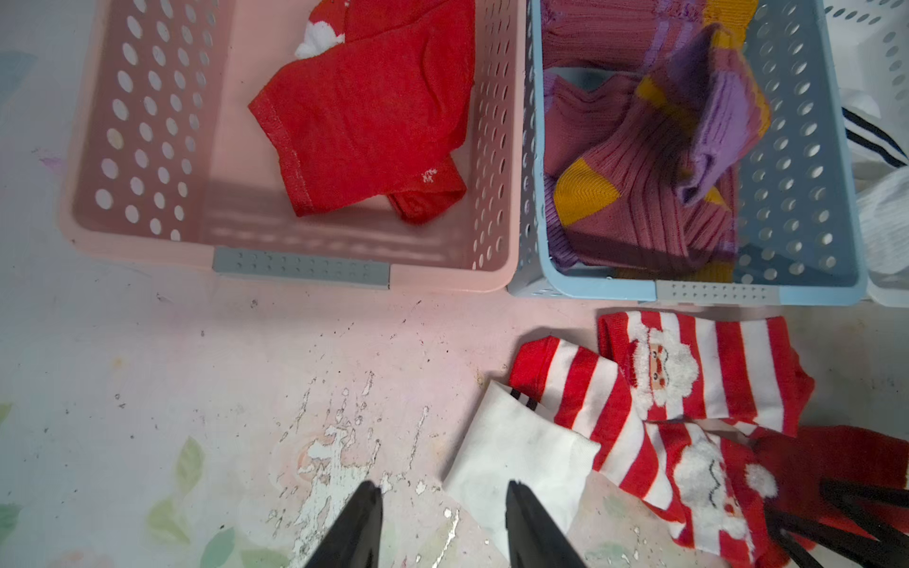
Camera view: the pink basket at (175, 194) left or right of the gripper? left
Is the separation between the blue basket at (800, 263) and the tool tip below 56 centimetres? yep
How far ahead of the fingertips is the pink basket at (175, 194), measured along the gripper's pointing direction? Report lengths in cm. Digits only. 14.4
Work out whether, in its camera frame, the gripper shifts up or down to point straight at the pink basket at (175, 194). up
